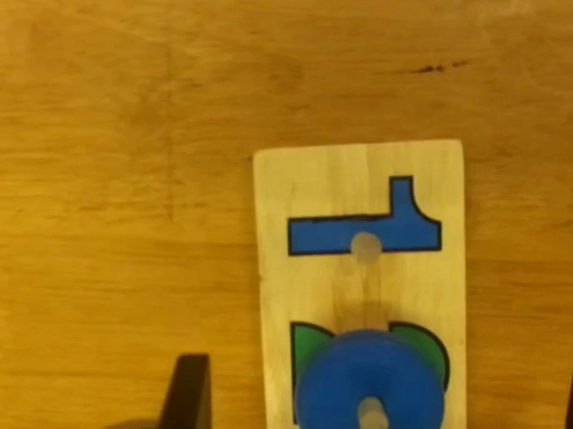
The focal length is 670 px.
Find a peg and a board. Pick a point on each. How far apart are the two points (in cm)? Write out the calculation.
Peg: pixel (372, 418), depth ≈ 16.4 cm
Board: pixel (319, 287), depth ≈ 18.4 cm
Gap in the image plane ≈ 3.5 cm
Depth gap = 18.4 − 16.4 = 2.0 cm
Total distance = √(gap in the image plane² + depth gap²) = √(3.5² + 2.0²) = 4.0 cm
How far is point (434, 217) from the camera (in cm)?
17.8
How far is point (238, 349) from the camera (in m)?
0.192
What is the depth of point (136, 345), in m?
0.193
